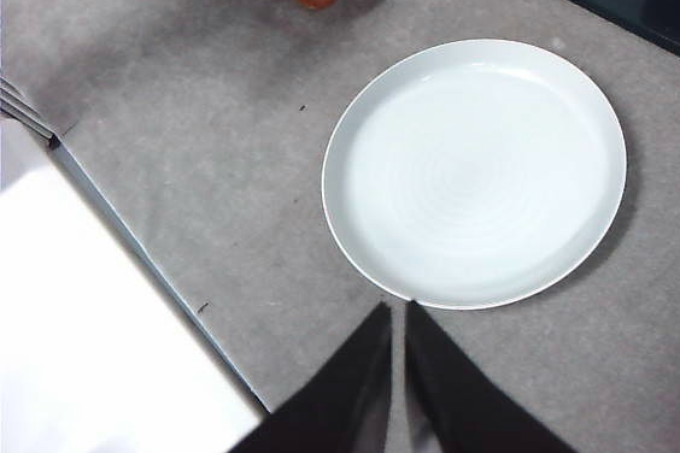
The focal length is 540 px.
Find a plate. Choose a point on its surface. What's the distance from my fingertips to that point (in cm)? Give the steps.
Where the fingertips would meet: at (399, 319), depth ≈ 12.3 cm
Plate: at (475, 166), depth ≈ 34.8 cm
Forward = object depth - fingertip depth = 34.8 - 12.3 = 22.5 cm
Right of the fingertips ≈ 5.1 cm
Down from the fingertips ≈ -4.4 cm
Straight-line distance = sqrt(forward^2 + right^2 + down^2) = sqrt(22.5^2 + 5.1^2 + (-4.4)^2) = 23.5 cm
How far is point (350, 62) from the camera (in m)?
0.417
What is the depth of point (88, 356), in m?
0.365
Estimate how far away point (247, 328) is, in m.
0.345
